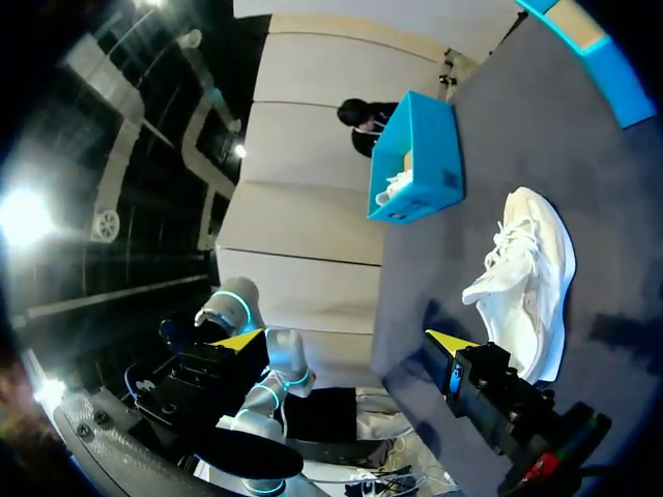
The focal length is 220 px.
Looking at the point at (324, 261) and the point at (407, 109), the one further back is the point at (324, 261).
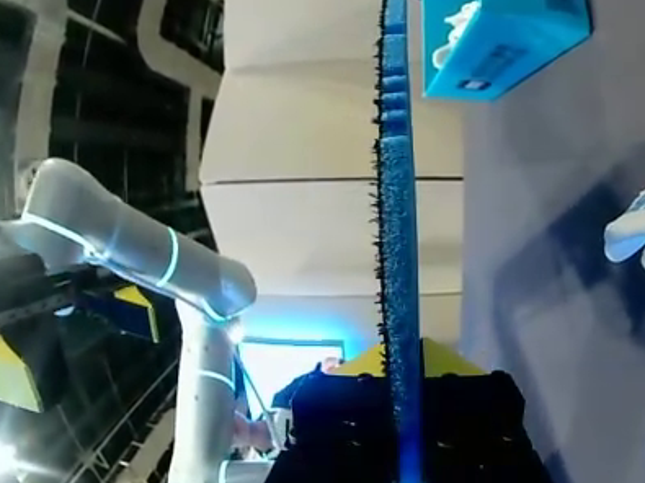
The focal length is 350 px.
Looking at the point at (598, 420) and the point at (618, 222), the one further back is the point at (598, 420).
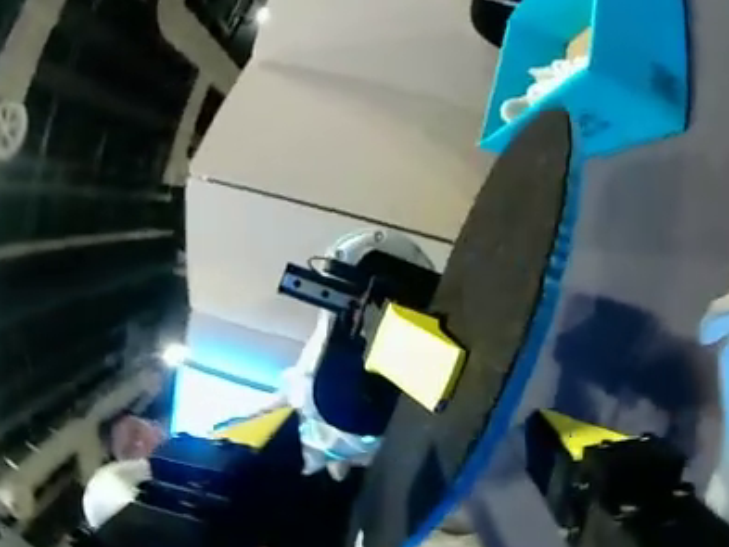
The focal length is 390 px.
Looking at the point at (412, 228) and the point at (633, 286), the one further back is the point at (412, 228).
